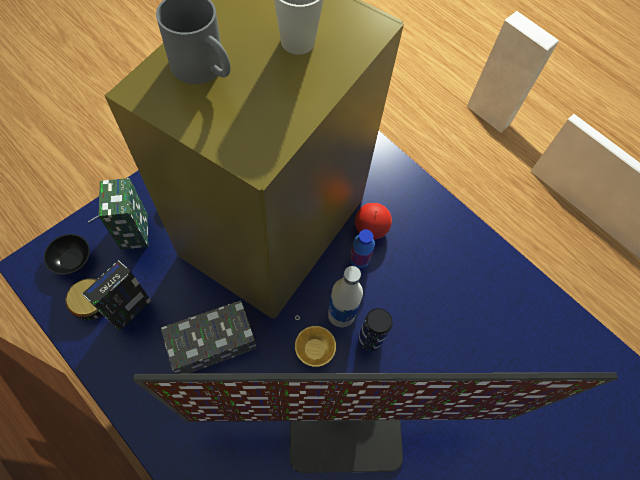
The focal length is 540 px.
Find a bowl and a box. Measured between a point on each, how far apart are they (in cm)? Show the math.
Bowl: at (315, 346), depth ≈ 114.3 cm
Box: at (117, 295), depth ≈ 104.0 cm
Difference in the image plane ≈ 39.7 cm
Depth difference = 114.3 - 104.0 = 10.3 cm
Straight-line distance = √(difference in the image plane² + depth difference²) = √(39.7² + 10.3²) = 41.0 cm
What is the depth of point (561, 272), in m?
2.072
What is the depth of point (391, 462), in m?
1.046
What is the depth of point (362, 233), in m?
1.136
